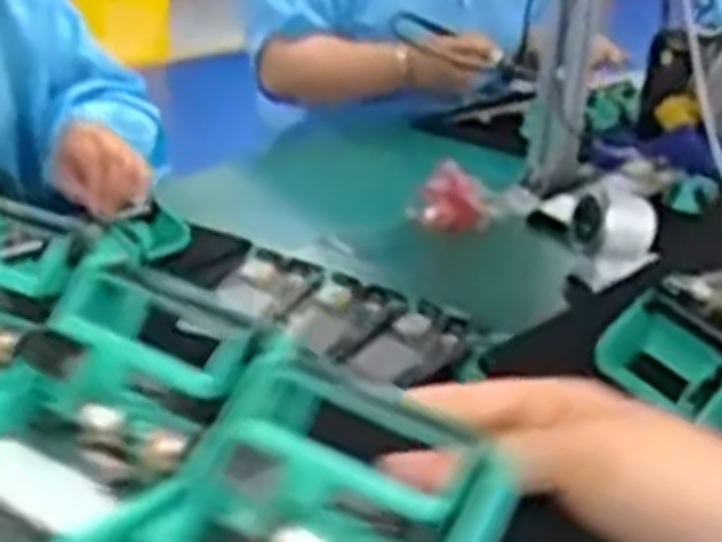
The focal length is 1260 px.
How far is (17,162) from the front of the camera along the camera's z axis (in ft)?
4.237

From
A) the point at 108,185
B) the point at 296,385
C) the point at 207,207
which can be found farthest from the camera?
the point at 207,207

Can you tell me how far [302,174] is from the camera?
1652mm

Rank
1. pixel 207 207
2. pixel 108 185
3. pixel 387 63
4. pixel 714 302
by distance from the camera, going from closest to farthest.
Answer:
pixel 714 302 → pixel 108 185 → pixel 207 207 → pixel 387 63

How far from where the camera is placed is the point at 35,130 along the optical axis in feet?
4.332

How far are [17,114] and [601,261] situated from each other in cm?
60.6

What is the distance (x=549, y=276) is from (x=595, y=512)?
37.90 inches

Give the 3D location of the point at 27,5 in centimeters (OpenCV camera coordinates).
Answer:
(-35.2, -28.1, 131.8)

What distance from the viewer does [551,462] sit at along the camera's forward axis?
15.80 inches

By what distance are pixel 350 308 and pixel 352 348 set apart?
0.044 metres

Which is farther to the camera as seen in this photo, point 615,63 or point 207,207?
point 615,63

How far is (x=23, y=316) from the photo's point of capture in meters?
0.424

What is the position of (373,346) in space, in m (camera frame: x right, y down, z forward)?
(0.008, 0.056, 0.936)

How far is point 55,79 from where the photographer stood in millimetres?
1308

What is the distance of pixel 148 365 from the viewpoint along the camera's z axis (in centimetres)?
38.6

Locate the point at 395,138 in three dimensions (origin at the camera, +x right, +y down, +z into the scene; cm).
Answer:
(4.3, -17.5, 170.3)

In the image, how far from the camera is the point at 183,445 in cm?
38.1

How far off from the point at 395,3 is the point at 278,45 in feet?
0.581

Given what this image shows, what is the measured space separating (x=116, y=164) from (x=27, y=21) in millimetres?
288

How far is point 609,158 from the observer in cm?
161.2

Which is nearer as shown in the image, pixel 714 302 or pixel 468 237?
pixel 714 302

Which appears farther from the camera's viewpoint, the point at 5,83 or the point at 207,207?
the point at 207,207

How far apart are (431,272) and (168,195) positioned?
15.53 inches
